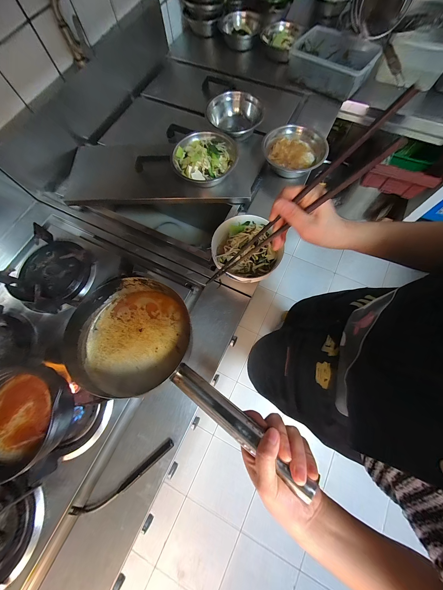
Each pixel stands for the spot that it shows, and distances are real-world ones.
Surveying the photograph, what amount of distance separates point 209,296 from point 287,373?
26.7cm

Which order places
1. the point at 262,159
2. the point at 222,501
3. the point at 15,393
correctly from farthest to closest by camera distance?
the point at 222,501
the point at 262,159
the point at 15,393

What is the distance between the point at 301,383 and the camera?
0.43m

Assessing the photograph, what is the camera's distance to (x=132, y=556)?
101.6cm

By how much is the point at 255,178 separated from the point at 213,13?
0.73m

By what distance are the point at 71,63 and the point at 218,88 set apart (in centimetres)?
46.5

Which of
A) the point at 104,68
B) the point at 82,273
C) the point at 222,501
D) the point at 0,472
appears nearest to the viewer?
the point at 0,472

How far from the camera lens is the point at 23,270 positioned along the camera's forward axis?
23.74 inches

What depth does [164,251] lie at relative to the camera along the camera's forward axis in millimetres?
618

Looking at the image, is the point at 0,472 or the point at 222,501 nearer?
the point at 0,472

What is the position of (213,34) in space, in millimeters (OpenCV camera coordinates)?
(-30, -1079, 866)

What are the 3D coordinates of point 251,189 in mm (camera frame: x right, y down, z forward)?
(101, -348, 693)

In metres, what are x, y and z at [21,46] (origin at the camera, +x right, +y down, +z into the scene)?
(-0.527, -0.658, 0.560)

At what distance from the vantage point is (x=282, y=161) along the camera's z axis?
0.66 meters

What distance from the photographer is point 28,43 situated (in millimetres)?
565

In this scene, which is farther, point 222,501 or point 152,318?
point 222,501

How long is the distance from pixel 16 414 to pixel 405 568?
24.01 inches

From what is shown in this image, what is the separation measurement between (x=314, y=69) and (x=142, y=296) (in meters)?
0.96

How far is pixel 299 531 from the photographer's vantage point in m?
0.22

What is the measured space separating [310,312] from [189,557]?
1.37 meters

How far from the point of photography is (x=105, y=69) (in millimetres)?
755

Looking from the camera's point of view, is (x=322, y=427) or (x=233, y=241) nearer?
(x=322, y=427)

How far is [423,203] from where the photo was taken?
3.682 ft
